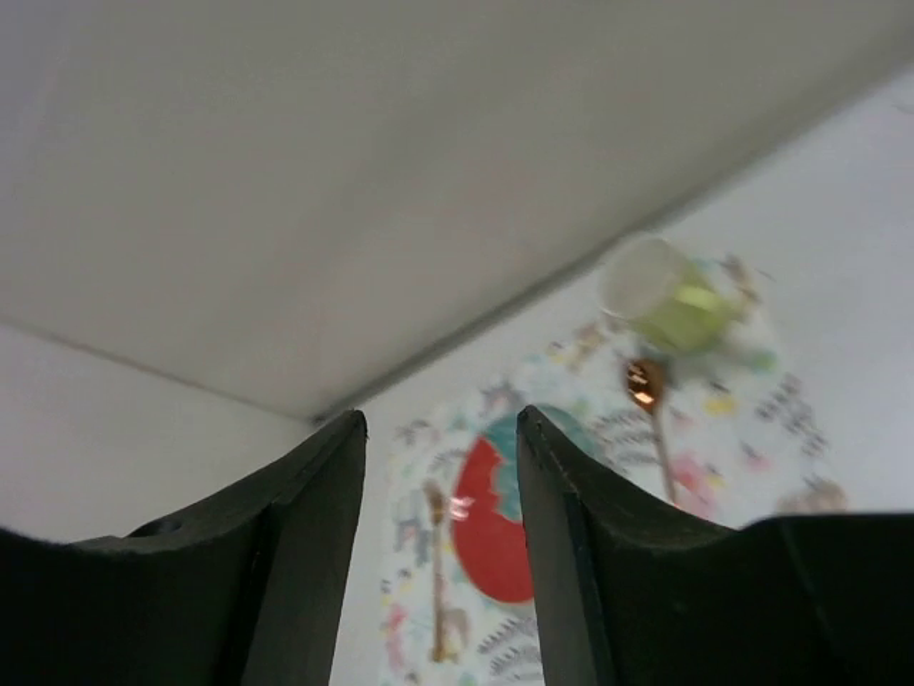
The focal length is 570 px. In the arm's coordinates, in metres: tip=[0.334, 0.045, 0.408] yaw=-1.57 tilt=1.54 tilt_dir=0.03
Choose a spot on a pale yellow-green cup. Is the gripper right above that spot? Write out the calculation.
Pale yellow-green cup: pixel (651, 289)
Going straight down, the gripper lands at: (890, 623)
Offset right in the image ≈ -0.045 m
Offset up in the image ≈ 0.251 m
Image right, in the arm's axes = (cos(yaw), sin(yaw)) = (cos(-1.57), sin(-1.57)) = (0.001, -1.000)
Image up, in the arm's axes = (-sin(yaw), cos(yaw)) = (1.000, 0.001)
Move = offset right × image right + offset up × image up = -0.045 × (0.001, -1.000) + 0.251 × (1.000, 0.001) = (0.251, 0.045) m
New position = tip + move = (0.334, 0.045) + (0.251, 0.045) = (0.585, 0.090) m
Length of the move = √(0.251² + 0.045²) = 0.255 m
Lined up (within 0.02 m)? 0.255 ≥ 0.02, so no
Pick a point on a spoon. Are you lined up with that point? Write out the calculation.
Spoon: pixel (646, 379)
Going straight down, the gripper lands at: (890, 623)
Offset right in the image ≈ -0.112 m
Offset up in the image ≈ 0.235 m
Image right, in the arm's axes = (cos(yaw), sin(yaw)) = (cos(-1.57), sin(-1.57)) = (0.001, -1.000)
Image up, in the arm's axes = (-sin(yaw), cos(yaw)) = (1.000, 0.001)
Move = offset right × image right + offset up × image up = -0.112 × (0.001, -1.000) + 0.235 × (1.000, 0.001) = (0.235, 0.112) m
New position = tip + move = (0.334, 0.045) + (0.235, 0.112) = (0.569, 0.157) m
Length of the move = √(0.235² + 0.112²) = 0.260 m
Lined up (within 0.02 m)? 0.260 ≥ 0.02, so no
